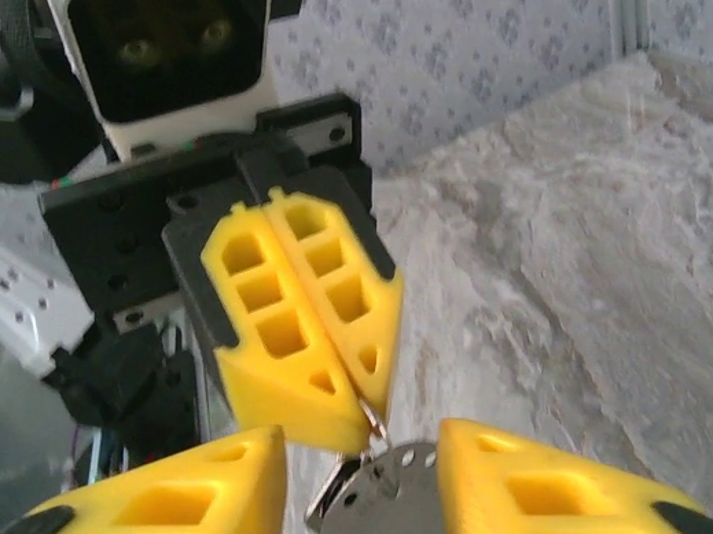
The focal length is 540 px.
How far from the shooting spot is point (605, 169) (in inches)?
23.21

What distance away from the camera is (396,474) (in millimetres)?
126

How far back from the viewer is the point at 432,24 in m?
0.706

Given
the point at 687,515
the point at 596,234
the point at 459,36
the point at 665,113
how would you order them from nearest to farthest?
1. the point at 687,515
2. the point at 596,234
3. the point at 665,113
4. the point at 459,36

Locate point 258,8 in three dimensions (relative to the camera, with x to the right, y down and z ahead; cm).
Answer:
(-2.3, -6.2, 12.5)

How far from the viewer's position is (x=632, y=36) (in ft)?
2.567

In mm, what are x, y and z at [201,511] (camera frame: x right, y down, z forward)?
(-21, 33, 74)

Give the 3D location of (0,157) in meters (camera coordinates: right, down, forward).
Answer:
(-0.153, -0.047, 0.227)

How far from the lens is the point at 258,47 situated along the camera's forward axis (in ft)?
0.450

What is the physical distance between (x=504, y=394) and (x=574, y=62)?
0.595 metres

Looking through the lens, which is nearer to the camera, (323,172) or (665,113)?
(323,172)

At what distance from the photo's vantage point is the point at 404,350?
0.501m

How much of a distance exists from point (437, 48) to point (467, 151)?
152 millimetres

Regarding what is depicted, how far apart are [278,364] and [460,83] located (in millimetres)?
723

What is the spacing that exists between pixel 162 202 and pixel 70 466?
49.8cm

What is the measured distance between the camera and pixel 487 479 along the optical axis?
7.1 cm

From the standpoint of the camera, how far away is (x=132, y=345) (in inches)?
17.75

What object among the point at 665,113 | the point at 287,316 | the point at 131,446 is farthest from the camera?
the point at 665,113

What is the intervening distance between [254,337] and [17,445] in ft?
1.992

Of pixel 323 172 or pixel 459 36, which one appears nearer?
pixel 323 172

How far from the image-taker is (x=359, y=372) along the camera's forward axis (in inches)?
4.95

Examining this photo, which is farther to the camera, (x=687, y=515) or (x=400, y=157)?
(x=400, y=157)

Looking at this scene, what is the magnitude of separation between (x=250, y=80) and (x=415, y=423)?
35.2 cm
